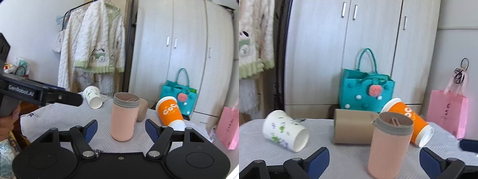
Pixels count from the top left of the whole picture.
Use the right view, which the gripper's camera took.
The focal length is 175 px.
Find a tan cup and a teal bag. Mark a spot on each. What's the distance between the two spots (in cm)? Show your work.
Tan cup: pixel (354, 129), depth ~ 35.7 cm
Teal bag: pixel (367, 92), depth ~ 93.7 cm
Gap in the image plane ~ 13.3 cm
Depth gap = 93.7 - 35.7 = 58.0 cm
Straight-line distance = sqrt(gap in the image plane**2 + depth gap**2) = sqrt(13.3**2 + 58.0**2) = 59.5 cm
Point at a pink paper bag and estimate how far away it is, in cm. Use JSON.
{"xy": [447, 112], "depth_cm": 104.5}
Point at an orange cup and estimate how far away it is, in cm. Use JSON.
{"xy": [419, 124], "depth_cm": 41.7}
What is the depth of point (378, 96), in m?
0.966
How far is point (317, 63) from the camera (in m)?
0.964
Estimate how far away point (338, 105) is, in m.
1.038
